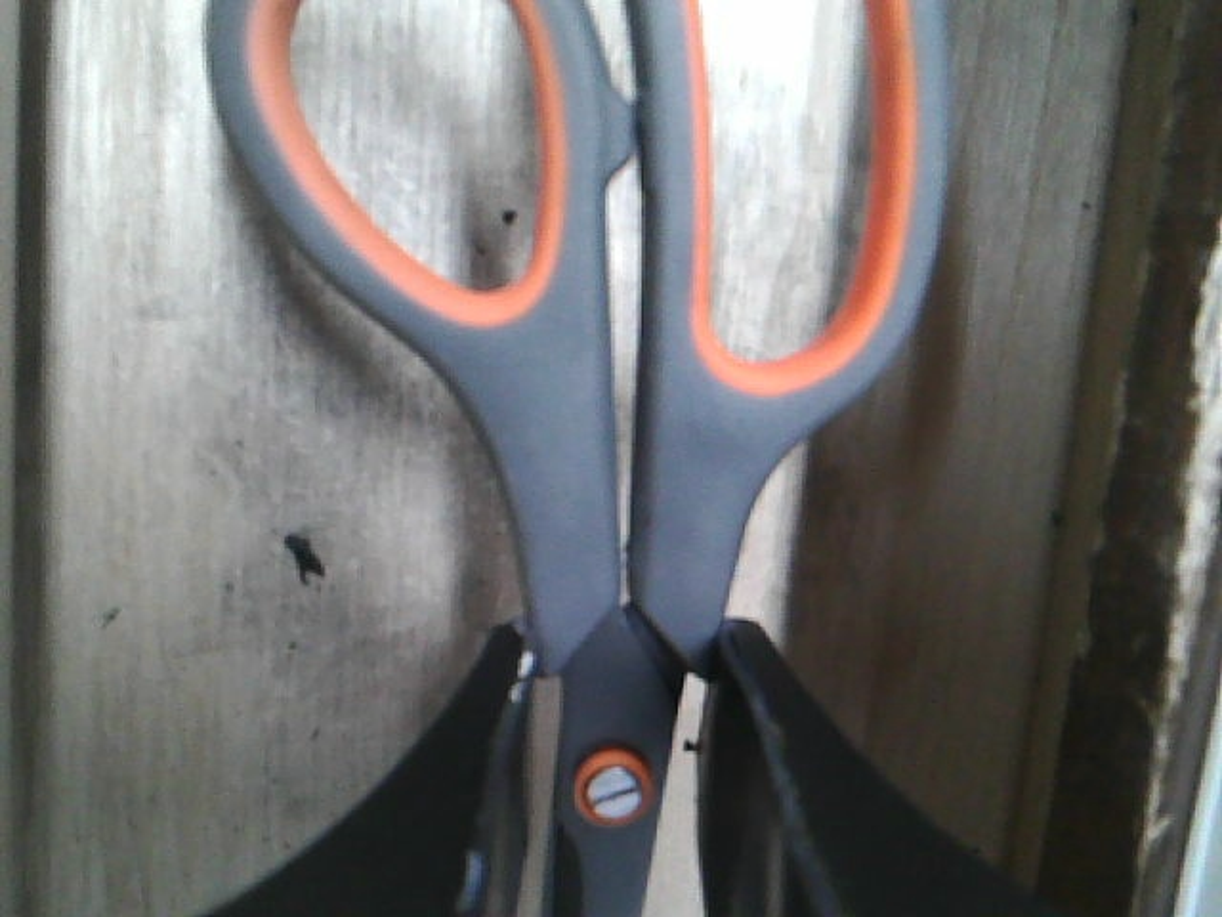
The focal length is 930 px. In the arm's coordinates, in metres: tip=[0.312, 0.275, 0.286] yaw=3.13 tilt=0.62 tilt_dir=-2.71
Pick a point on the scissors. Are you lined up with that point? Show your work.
Scissors: pixel (575, 383)
Where the gripper would land if lowered straight down: (623, 692)
Gap right in the image ≈ -0.007 m
Gap up in the image ≈ 0.040 m
Image right, in the arm's axes = (cos(yaw), sin(yaw)) = (cos(3.13), sin(3.13)) = (-1.000, 0.012)
Image up, in the arm's axes = (-sin(yaw), cos(yaw)) = (-0.012, -1.000)
Move = gap right · image right + gap up · image up = -0.007 · (-1.000, 0.012) + 0.040 · (-0.012, -1.000) = (0.007, -0.040) m
New position = tip + move = (0.312, 0.275) + (0.007, -0.040) = (0.319, 0.235) m
Distance to move = √(0.007² + (-0.040)²) = 0.041 m
Lined up (within 0.02 m)? 0.041 ≥ 0.02, so no
